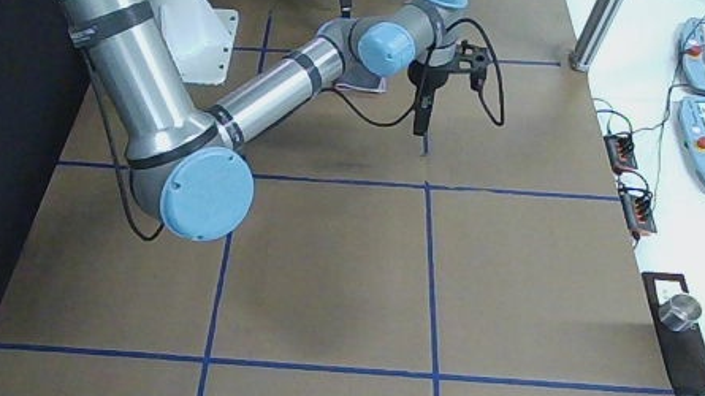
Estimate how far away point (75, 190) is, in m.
1.207
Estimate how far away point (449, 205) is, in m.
1.213
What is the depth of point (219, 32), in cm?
144.3
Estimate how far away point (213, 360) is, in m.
1.023
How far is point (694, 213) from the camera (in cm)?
132.4
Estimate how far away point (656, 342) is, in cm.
104.2
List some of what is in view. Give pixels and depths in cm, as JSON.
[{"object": "silver metal cylinder", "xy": [682, 311], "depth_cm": 109.4}, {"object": "black metal plate", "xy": [689, 366], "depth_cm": 105.5}]
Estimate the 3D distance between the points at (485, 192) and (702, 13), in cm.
105.2
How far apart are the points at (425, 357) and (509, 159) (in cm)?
49.9
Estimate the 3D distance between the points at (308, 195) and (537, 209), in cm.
47.6
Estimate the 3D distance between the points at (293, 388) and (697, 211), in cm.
100.6
